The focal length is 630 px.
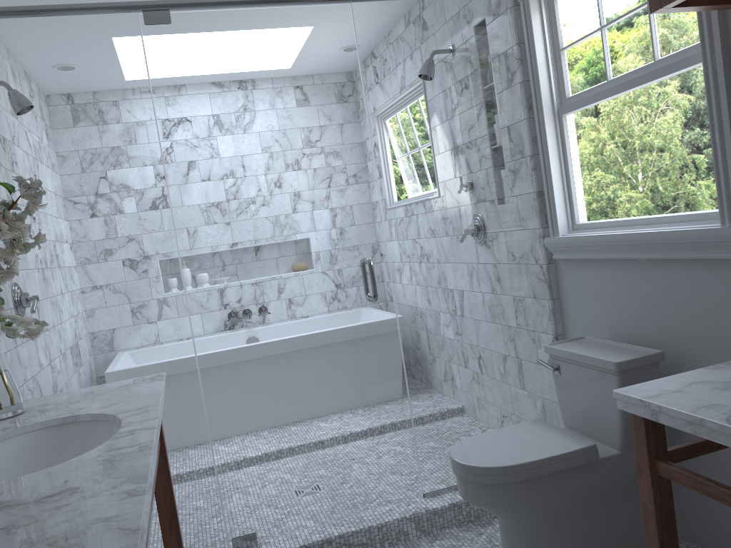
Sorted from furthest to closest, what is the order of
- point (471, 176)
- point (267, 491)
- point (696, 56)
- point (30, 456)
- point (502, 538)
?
point (471, 176)
point (267, 491)
point (502, 538)
point (696, 56)
point (30, 456)

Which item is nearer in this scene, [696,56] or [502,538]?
[696,56]

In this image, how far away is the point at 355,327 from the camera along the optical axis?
579cm

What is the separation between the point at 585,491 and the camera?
6.98 feet

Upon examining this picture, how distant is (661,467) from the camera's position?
1.60 meters

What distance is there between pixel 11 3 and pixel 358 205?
4.47m

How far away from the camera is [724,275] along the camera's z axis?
194 centimetres

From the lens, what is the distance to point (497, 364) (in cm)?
545

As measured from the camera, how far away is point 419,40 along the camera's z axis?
6896 mm

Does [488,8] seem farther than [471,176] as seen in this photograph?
Yes

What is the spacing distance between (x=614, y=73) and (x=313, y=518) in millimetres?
12521

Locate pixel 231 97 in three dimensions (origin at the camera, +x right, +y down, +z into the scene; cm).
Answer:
(-154, -203, 726)

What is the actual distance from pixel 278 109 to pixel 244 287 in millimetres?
2225

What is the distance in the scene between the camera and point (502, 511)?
6.87 feet

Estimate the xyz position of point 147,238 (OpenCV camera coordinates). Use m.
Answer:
(-2.25, -0.36, 6.54)

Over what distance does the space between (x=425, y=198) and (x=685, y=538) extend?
14.7 feet

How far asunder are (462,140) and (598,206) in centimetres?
852

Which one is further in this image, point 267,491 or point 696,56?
point 267,491

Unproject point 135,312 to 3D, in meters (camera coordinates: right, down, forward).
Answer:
(-2.28, 0.39, 6.29)

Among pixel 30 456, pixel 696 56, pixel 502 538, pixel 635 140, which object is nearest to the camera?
pixel 30 456

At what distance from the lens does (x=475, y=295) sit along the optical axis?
5.67 m

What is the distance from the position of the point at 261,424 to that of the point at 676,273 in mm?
4016

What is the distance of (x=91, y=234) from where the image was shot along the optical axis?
6.54m
